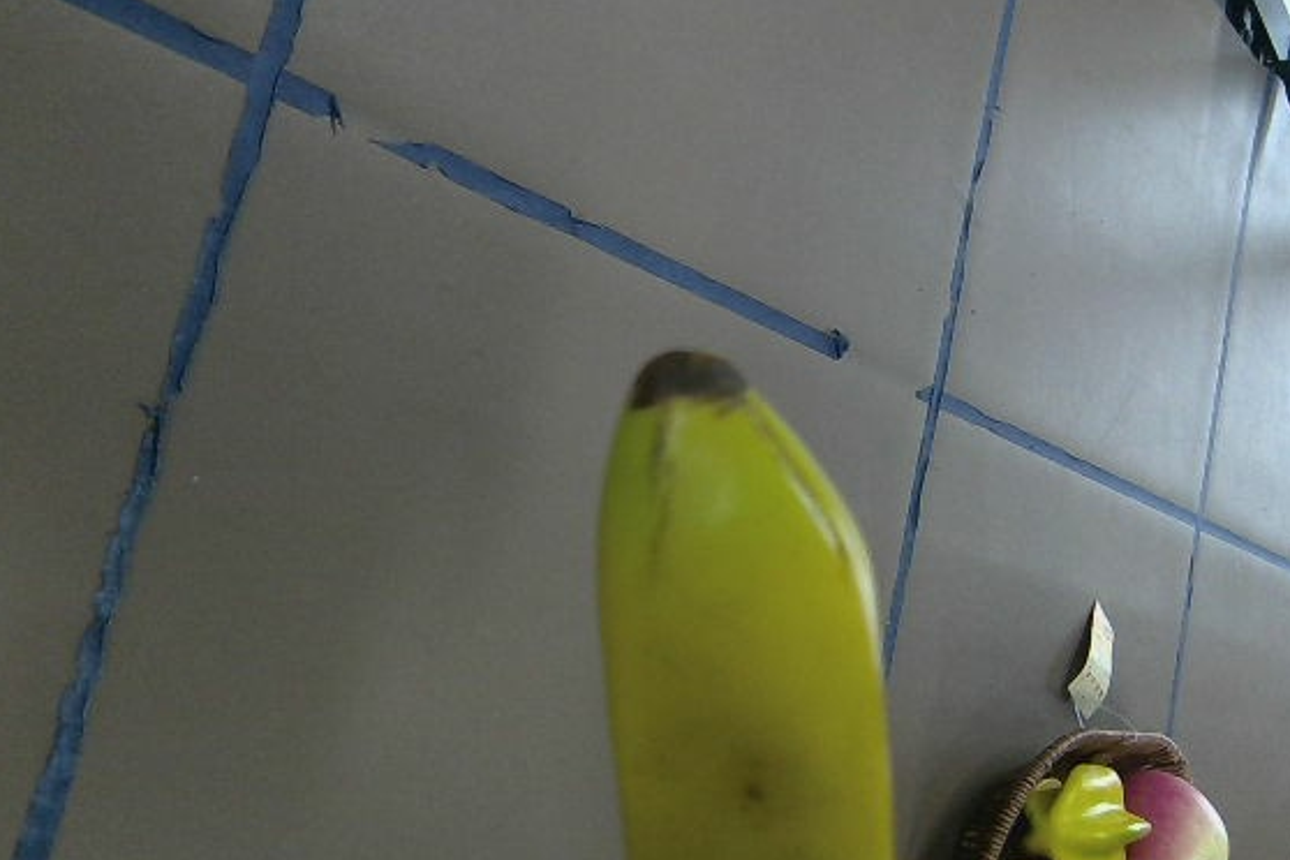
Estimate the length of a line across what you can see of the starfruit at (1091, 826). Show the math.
Physical size ≈ 5.9 cm
Edge pixels: (1038, 788), (1124, 849)
Size in pixels = √((1124 − 1038)² + (849 − 788)²) = 105 px
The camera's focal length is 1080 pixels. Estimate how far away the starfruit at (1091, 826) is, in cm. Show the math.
Distance from the camera = focal length × physical size ÷ size in pixels = 1080 × 5.9 ÷ 105 = 60.7 cm
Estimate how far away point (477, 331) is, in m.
0.396
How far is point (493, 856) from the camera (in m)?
0.410
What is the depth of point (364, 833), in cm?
37.2
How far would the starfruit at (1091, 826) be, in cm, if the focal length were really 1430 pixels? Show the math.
Distance from the camera = focal length × physical size ÷ size in pixels = 1430 × 5.9 ÷ 105 = 80.4 cm
